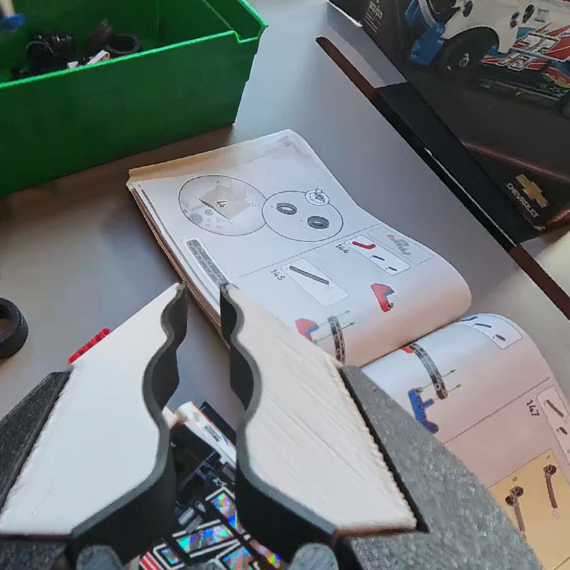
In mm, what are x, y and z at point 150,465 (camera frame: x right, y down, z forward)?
(-24, 32, 67)

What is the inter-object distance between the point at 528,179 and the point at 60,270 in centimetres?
45.8

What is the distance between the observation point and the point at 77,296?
1.028 feet

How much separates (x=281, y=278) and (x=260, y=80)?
31.1cm

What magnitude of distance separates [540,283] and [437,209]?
11.6 centimetres

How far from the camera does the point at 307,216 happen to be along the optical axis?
0.402 metres

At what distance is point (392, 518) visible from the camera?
66mm

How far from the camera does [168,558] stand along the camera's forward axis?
176mm

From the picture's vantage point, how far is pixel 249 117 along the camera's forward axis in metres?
0.489

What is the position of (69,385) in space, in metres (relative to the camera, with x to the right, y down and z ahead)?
(-0.047, 0.022, 0.082)

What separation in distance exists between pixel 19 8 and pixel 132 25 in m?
0.127

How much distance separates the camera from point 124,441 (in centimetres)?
7.0

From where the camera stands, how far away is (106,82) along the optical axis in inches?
13.05

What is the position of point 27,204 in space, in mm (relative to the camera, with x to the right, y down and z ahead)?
(-236, -74, 352)

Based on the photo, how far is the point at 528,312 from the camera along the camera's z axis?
0.419 meters

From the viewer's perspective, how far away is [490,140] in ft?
1.675

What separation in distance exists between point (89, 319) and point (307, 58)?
450mm

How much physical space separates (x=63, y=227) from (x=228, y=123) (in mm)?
216
